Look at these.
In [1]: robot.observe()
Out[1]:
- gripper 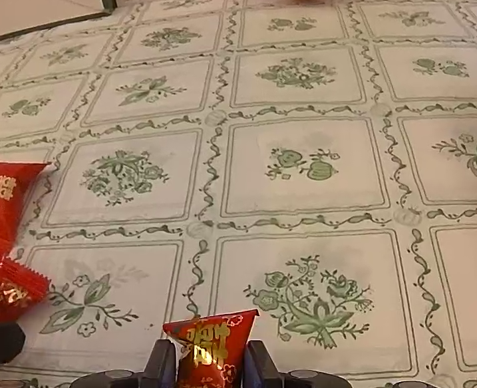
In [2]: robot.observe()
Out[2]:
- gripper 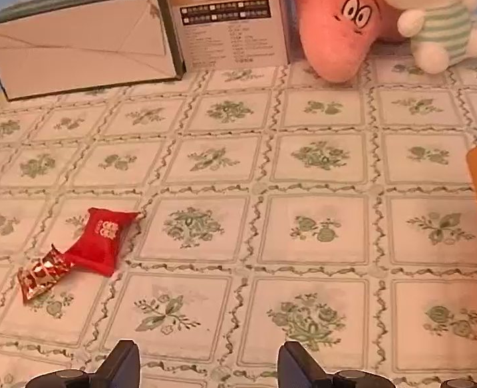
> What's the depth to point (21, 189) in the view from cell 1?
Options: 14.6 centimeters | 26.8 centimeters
26.8 centimeters
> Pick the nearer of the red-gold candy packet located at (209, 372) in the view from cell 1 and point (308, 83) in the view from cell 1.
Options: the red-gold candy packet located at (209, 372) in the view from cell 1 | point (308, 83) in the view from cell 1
the red-gold candy packet located at (209, 372) in the view from cell 1
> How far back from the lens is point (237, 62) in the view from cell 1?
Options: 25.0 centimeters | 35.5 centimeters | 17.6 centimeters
35.5 centimeters
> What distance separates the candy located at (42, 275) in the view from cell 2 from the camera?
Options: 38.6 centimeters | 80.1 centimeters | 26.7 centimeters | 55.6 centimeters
38.6 centimeters
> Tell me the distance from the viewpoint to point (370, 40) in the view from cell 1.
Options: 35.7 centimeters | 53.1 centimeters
35.7 centimeters
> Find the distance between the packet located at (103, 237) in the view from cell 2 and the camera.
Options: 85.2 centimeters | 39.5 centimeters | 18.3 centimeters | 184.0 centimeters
39.5 centimeters
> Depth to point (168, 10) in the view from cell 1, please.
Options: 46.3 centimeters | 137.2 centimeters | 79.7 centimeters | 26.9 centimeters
46.3 centimeters
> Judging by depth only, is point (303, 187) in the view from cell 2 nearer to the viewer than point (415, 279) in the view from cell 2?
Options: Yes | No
No
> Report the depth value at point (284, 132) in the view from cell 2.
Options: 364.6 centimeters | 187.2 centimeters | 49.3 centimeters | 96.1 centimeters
49.3 centimeters
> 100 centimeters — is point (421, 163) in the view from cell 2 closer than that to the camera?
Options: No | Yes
Yes
